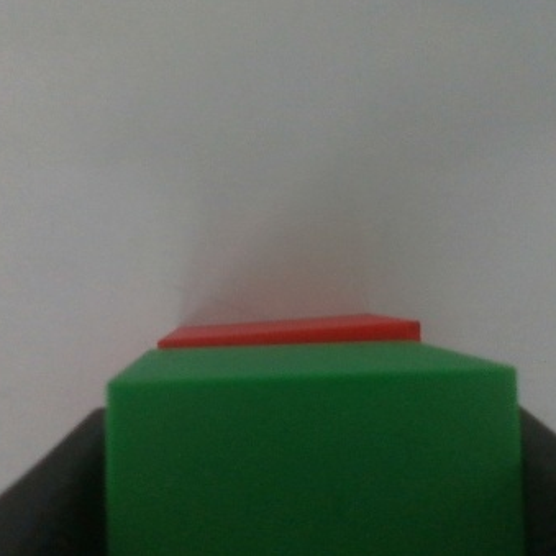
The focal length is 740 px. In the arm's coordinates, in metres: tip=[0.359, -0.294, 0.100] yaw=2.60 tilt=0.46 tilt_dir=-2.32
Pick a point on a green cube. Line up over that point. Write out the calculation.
Green cube: pixel (314, 464)
Going straight down, the gripper lands at: (315, 451)
Offset right in the picture: about -0.004 m
Offset up in the picture: about 0.002 m
Picture right, in the arm's axes = (cos(yaw), sin(yaw)) = (cos(2.60), sin(2.60)) = (-0.857, 0.516)
Picture up, in the arm's axes = (-sin(yaw), cos(yaw)) = (-0.516, -0.857)
Move = offset right * picture right + offset up * picture up = -0.004 * (-0.857, 0.516) + 0.002 * (-0.516, -0.857) = (0.002, -0.004) m
Target = tip + move = (0.359, -0.294) + (0.002, -0.004) = (0.361, -0.298) m
Distance to move = sqrt(0.002^2 + (-0.004)^2) = 0.004 m
Lined up already (within 0.02 m)? 0.004 < 0.02, so yes
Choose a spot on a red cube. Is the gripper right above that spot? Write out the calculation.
Red cube: pixel (292, 330)
Going straight down, the gripper lands at: (315, 451)
Offset right in the picture: about 0.003 m
Offset up in the picture: about 0.018 m
Picture right, in the arm's axes = (cos(yaw), sin(yaw)) = (cos(2.60), sin(2.60)) = (-0.857, 0.516)
Picture up, in the arm's axes = (-sin(yaw), cos(yaw)) = (-0.516, -0.857)
Move = offset right * picture right + offset up * picture up = 0.003 * (-0.857, 0.516) + 0.018 * (-0.516, -0.857) = (-0.012, -0.014) m
Target = tip + move = (0.359, -0.294) + (-0.012, -0.014) = (0.347, -0.308) m
Distance to move = sqrt((-0.012)^2 + (-0.014)^2) = 0.018 m
Lined up (within 0.02 m)? 0.018 < 0.02, so yes
